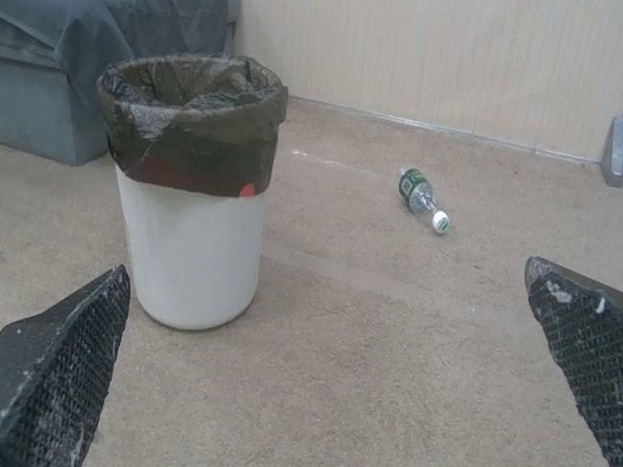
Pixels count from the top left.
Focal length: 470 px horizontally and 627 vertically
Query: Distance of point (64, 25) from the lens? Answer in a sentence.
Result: Relative to the camera, point (64, 25) sits at a depth of 94.3 cm.
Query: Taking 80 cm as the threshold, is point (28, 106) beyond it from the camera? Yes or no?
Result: yes
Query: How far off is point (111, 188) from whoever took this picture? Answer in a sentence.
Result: The estimated depth of point (111, 188) from the camera is 101.3 cm.
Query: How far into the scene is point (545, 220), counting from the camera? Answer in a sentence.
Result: Seen from the camera, point (545, 220) lies at a depth of 109.5 cm.
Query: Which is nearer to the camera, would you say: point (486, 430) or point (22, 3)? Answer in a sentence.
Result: Looking at point (486, 430) and point (22, 3), what sits nearer the lens is point (486, 430).
